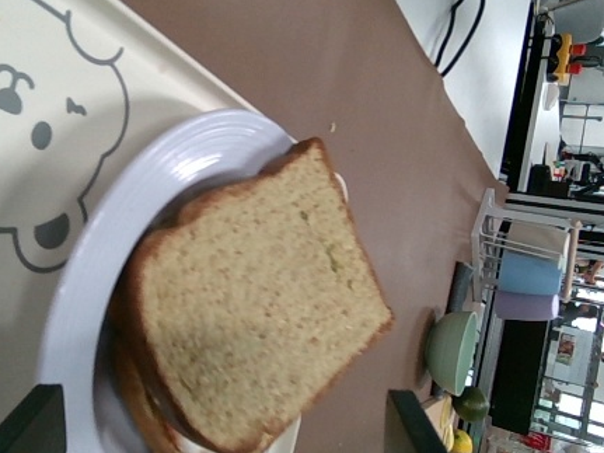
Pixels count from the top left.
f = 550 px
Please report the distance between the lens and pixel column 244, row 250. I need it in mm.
The camera is 246 millimeters from pixel column 244, row 250.
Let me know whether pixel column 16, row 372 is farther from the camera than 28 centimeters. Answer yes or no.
No
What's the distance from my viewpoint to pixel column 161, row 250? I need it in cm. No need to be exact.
22 centimeters.
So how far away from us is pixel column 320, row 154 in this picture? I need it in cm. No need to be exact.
The depth is 29 centimeters.
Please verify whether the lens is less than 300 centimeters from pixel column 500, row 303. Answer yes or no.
Yes
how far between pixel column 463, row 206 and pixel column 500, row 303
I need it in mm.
I get 282 millimeters.
